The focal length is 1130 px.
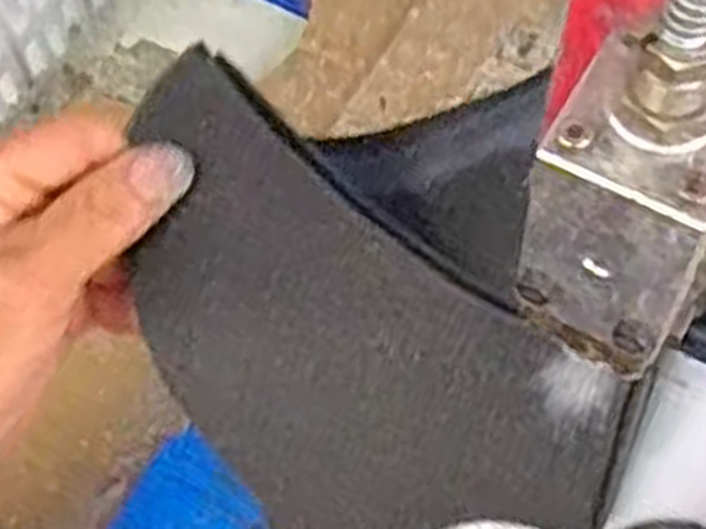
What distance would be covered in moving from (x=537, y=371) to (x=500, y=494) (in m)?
0.036

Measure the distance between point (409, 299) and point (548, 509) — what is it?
71mm

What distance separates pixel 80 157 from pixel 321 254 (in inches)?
3.17

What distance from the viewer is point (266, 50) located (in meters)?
0.618

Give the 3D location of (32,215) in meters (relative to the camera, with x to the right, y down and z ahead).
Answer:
(-0.096, -0.015, 0.345)

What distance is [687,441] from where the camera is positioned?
1.032 ft

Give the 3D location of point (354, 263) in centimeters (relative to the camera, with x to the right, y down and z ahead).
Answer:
(0.1, 0.0, 33.3)

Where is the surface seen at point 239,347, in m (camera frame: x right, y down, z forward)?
(-0.034, 0.025, 0.343)

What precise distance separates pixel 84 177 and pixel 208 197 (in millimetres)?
37

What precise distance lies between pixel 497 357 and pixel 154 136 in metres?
0.122

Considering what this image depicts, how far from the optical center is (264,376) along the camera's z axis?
34.0cm

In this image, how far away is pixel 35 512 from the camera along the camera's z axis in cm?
50.0

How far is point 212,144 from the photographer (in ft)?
1.119

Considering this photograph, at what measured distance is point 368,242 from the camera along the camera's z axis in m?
0.332

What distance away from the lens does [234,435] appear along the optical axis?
342mm

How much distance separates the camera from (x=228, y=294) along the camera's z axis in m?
0.344

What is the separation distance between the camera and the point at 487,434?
322 millimetres
